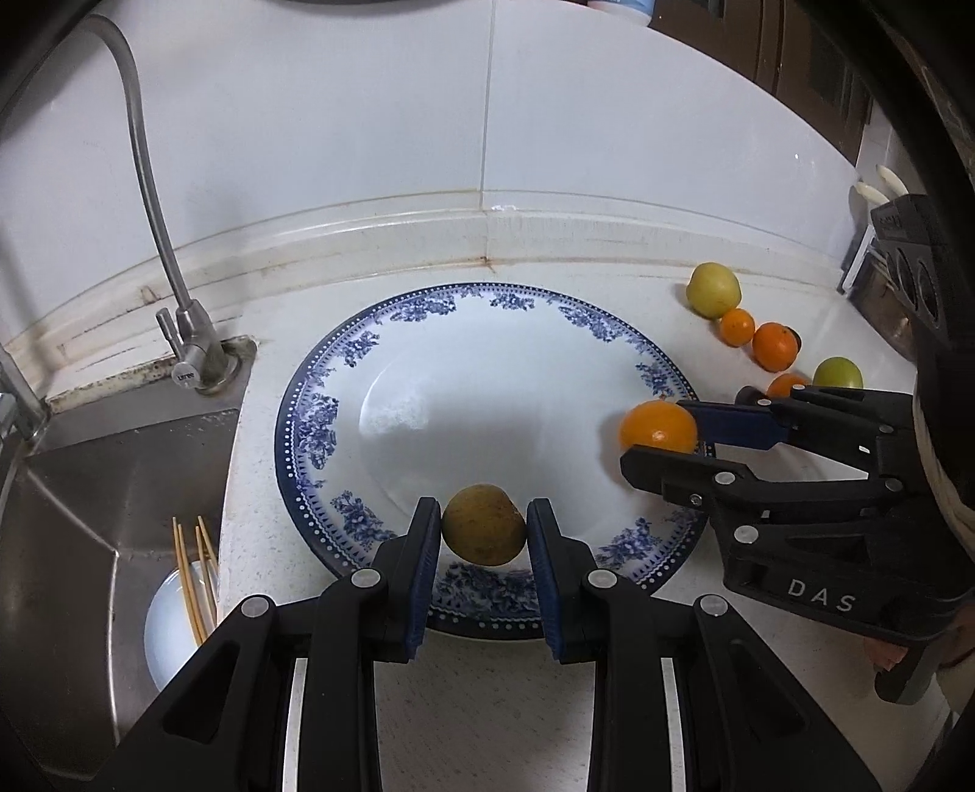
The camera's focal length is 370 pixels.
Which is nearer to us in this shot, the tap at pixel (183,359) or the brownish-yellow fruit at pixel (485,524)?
The brownish-yellow fruit.
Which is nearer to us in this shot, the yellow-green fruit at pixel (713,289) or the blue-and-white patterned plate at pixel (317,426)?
The blue-and-white patterned plate.
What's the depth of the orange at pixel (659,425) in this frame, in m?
0.138 m.
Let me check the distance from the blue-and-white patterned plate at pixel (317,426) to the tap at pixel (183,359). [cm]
10.9 cm.
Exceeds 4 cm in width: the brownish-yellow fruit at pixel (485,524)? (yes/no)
No.
